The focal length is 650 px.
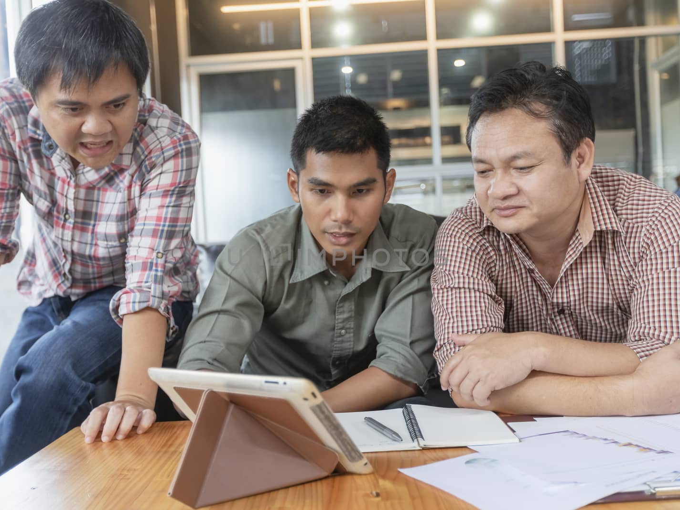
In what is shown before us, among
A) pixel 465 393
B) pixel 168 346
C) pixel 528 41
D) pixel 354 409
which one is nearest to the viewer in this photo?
pixel 465 393

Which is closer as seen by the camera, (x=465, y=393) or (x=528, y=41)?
(x=465, y=393)

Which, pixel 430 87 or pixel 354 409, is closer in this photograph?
pixel 354 409

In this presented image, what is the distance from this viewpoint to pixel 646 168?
16.4ft

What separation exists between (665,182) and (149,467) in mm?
5040

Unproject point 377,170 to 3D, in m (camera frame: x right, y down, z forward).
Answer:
(0.09, -0.20, 1.54)

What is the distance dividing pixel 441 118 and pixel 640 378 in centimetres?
422

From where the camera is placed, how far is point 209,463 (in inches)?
28.6

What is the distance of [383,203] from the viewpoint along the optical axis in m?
1.58

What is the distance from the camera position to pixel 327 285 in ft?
5.19

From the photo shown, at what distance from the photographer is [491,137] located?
4.37ft

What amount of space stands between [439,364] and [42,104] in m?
0.92

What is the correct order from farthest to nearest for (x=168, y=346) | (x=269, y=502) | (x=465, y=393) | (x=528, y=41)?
(x=528, y=41) > (x=168, y=346) > (x=465, y=393) > (x=269, y=502)

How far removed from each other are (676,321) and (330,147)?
2.63 ft

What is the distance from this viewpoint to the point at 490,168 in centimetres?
134

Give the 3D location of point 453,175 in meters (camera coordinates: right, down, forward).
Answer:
(0.87, -0.61, 5.00)

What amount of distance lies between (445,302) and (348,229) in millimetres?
283

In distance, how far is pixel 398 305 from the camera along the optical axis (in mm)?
1515

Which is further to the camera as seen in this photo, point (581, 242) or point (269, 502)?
point (581, 242)

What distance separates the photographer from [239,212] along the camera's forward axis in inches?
203

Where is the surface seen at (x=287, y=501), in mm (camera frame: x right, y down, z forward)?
(-58, 272, 716)

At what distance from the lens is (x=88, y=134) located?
127 centimetres

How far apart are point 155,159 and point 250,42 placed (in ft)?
12.8
